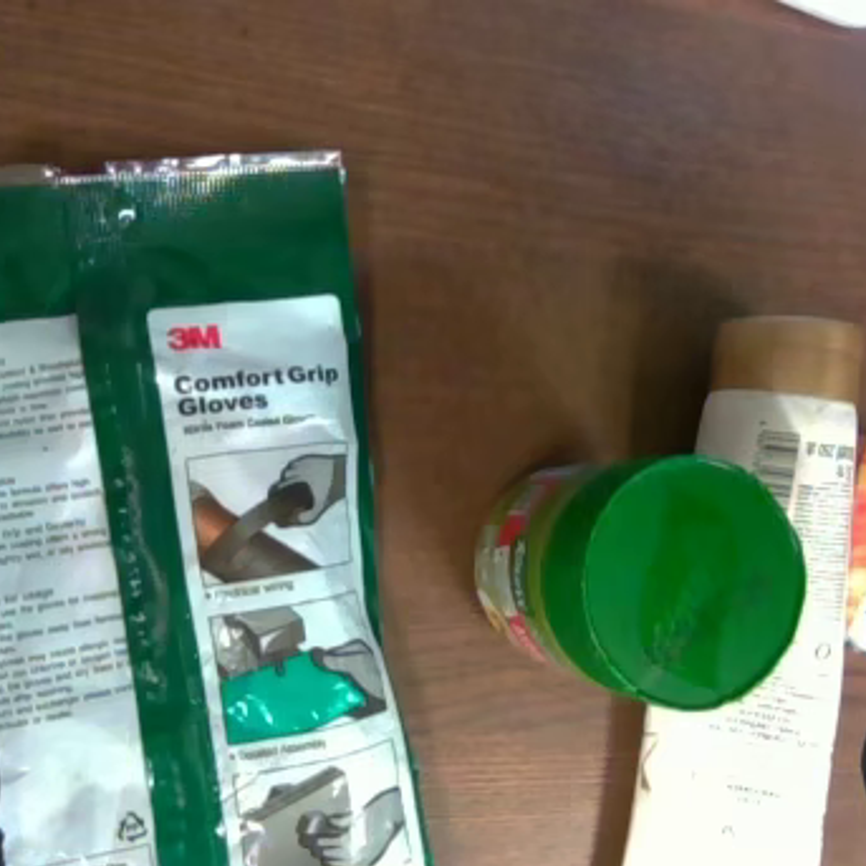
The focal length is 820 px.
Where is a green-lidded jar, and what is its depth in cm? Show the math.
Pixel: (642, 571)
Endpoints: (640, 463), (640, 698)
Apparent span = 698 - 463 = 235 px
True span ~ 5.8 cm
Depth = focal length * true span / apparent span = 820 * 5.8 / 235 = 20.2 cm
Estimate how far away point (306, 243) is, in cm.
26.1
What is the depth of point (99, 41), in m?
0.265
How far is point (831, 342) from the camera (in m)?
0.266
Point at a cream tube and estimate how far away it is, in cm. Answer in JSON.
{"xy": [725, 834], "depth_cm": 27.5}
